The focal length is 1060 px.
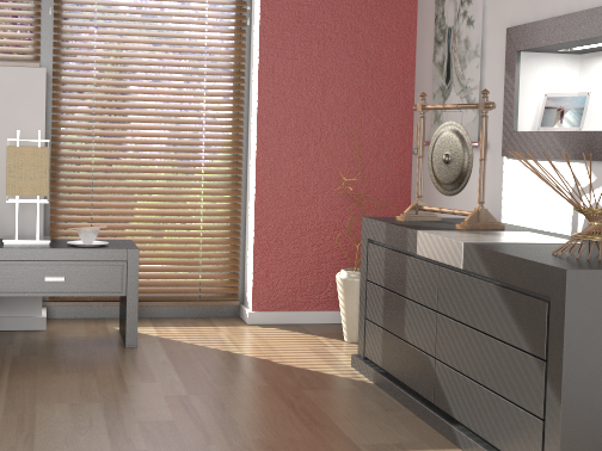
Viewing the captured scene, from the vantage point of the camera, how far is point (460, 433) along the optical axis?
10.4ft

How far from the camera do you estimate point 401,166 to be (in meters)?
5.30

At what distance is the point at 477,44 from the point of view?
4.48 m

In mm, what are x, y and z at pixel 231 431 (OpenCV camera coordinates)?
(-216, 633, 3276)

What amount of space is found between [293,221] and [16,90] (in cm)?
145

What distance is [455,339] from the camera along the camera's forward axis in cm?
326

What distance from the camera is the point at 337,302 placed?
5.28 m

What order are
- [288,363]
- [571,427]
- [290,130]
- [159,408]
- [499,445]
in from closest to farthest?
[571,427] → [499,445] → [159,408] → [288,363] → [290,130]

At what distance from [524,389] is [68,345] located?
2332mm

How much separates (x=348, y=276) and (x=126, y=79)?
1501 millimetres

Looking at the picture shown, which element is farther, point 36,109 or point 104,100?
point 104,100

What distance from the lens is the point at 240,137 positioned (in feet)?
17.3

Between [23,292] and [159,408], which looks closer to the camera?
[159,408]

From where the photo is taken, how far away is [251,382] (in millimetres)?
3943

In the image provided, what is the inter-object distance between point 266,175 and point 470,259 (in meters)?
2.12

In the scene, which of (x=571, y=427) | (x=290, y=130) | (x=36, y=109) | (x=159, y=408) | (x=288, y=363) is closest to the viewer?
(x=571, y=427)

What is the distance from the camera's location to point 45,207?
5113 mm

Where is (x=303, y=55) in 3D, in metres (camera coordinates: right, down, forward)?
(0.01, -0.83, 5.14)

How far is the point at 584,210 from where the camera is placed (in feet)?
9.43

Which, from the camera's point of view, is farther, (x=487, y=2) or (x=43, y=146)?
(x=43, y=146)

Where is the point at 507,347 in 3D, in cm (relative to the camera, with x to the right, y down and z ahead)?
(56, 33, 291)

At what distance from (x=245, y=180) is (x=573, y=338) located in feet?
9.64

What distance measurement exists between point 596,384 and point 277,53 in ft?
9.49
